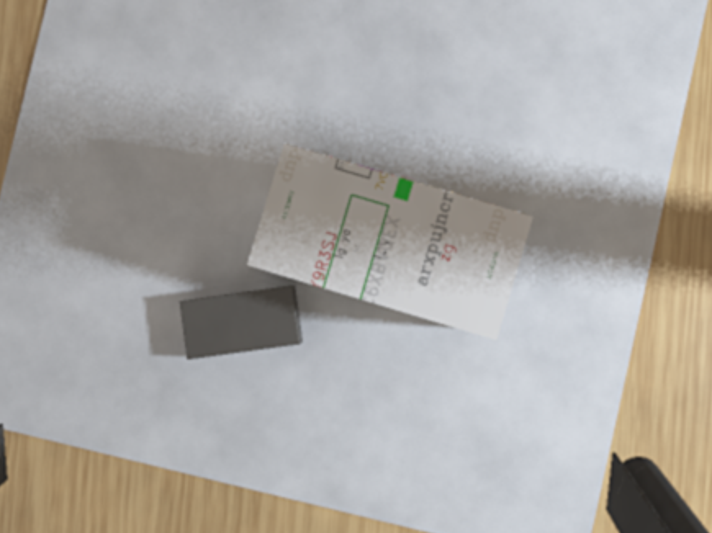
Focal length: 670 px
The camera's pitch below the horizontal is 88 deg.
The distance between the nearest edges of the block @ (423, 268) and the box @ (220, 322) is 6 mm.
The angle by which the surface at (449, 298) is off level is 0 deg.
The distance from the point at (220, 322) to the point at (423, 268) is 145 mm.
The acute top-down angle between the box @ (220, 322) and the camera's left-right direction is 8 deg.
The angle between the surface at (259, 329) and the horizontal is 0 deg.
